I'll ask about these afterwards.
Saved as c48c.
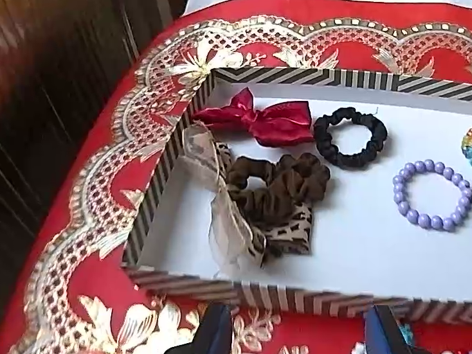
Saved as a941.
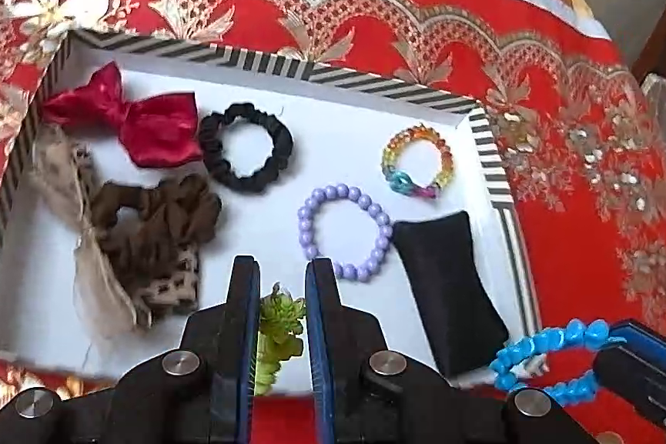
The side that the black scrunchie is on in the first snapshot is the right.
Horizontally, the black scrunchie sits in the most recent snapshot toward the left.
